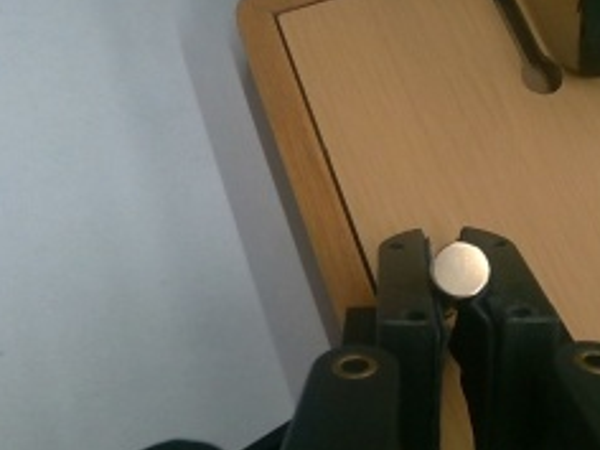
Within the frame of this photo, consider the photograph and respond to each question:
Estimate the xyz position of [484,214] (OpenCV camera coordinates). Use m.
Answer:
(0.034, -0.002, 0.098)

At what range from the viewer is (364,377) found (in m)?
0.07

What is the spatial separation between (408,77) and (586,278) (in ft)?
0.17

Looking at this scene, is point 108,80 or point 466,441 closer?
point 466,441

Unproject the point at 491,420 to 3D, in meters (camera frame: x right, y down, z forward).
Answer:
(0.025, 0.026, 0.070)

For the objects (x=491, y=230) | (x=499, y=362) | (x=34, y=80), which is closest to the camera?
(x=499, y=362)

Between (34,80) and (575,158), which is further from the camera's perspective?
(34,80)

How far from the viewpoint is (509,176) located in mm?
100

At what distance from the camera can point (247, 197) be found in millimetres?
133

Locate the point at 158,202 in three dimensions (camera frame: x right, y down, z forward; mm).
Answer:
(-29, -5, 124)

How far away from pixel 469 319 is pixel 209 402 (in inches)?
2.28

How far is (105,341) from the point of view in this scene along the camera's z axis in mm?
108

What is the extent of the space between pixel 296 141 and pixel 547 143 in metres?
0.05

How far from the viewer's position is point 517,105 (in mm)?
105

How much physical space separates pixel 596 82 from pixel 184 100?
92 millimetres

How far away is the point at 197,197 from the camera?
128 millimetres

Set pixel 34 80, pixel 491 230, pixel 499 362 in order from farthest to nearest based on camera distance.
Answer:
1. pixel 34 80
2. pixel 491 230
3. pixel 499 362

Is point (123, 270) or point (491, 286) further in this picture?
point (123, 270)

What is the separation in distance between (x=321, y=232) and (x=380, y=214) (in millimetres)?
11

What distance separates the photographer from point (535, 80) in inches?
4.21

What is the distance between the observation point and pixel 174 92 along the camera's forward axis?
0.14 m

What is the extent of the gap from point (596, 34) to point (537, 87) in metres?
0.02

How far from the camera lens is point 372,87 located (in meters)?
0.11
